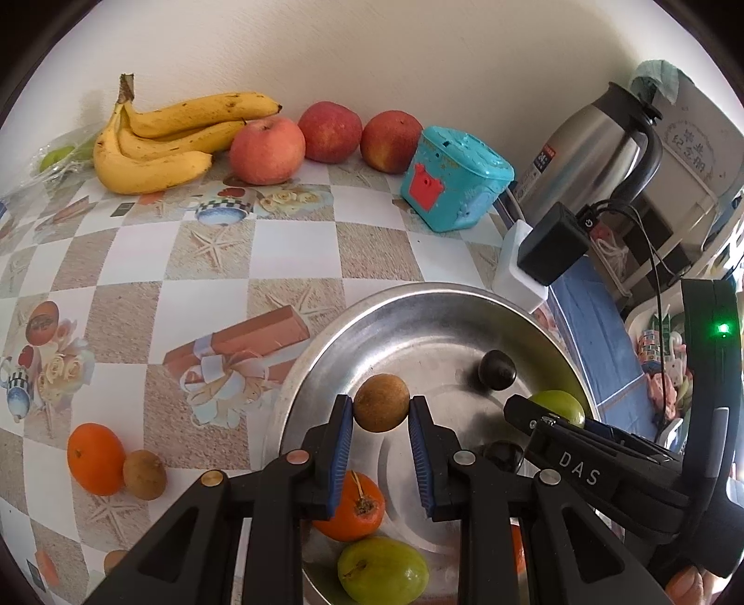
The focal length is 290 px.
real distance the orange at pixel column 360, row 513 to the small round brown fruit at pixel column 381, row 402	5.1 cm.
width of the small round brown fruit at pixel column 381, row 402	2.3 cm.
the steel bowl at pixel column 430, row 334 or the small round brown fruit at pixel column 381, row 402 in front	The small round brown fruit.
